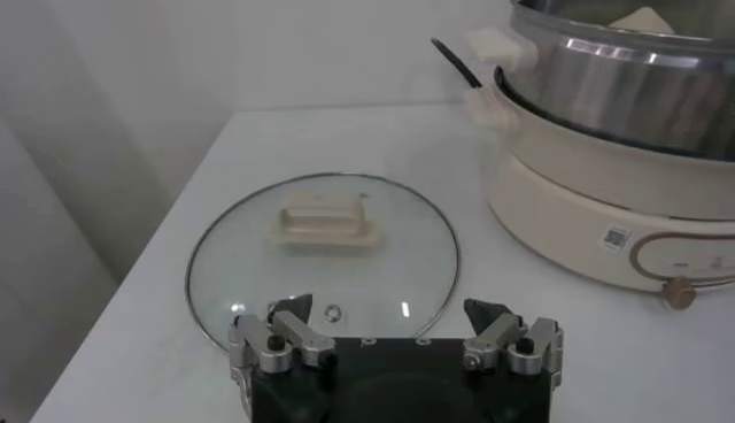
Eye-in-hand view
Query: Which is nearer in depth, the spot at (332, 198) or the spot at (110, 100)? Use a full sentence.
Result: Of the spot at (332, 198) and the spot at (110, 100), the lower depth value goes to the spot at (332, 198).
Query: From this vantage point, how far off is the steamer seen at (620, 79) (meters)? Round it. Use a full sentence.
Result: From the viewpoint of this photo, the steamer seen at (620, 79) is 0.25 m away.
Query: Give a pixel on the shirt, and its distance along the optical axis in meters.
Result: I can't tell, because I don't see any shirt.
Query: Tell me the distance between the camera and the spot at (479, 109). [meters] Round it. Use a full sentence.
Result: The spot at (479, 109) lies at roughly 0.37 m from the camera.
